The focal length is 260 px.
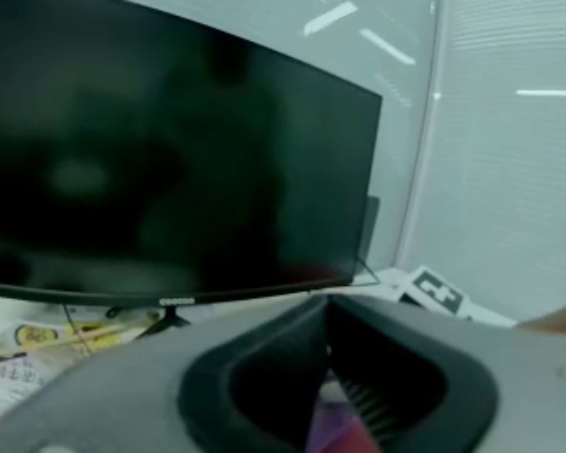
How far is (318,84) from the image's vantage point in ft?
1.21

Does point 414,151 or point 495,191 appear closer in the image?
point 495,191

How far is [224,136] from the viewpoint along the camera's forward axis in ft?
1.09

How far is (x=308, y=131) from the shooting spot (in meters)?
0.39

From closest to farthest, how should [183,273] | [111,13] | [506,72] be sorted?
1. [111,13]
2. [183,273]
3. [506,72]

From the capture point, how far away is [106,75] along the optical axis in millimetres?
245

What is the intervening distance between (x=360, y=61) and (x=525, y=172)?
0.60 m

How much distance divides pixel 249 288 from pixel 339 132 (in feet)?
0.97

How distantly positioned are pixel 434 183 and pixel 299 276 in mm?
680

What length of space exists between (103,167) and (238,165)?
0.17 meters

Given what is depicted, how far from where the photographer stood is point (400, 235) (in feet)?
3.07

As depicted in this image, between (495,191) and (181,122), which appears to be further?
(495,191)

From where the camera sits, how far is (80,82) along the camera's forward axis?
0.771ft

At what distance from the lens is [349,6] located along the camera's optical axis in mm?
522

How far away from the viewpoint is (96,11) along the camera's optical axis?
21.1cm

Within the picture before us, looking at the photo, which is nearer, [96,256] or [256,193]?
[96,256]

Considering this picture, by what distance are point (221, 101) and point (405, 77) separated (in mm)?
697

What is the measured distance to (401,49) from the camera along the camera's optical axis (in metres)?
0.66

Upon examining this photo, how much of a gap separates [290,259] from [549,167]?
773 millimetres

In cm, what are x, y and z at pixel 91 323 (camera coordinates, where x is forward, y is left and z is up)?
(39.9, 31.8, -17.2)

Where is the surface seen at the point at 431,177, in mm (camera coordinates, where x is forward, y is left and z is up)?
(846, -537, 162)

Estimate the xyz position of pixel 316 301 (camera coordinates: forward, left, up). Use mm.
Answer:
(107, -13, -31)

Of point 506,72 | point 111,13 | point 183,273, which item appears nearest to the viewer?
point 111,13
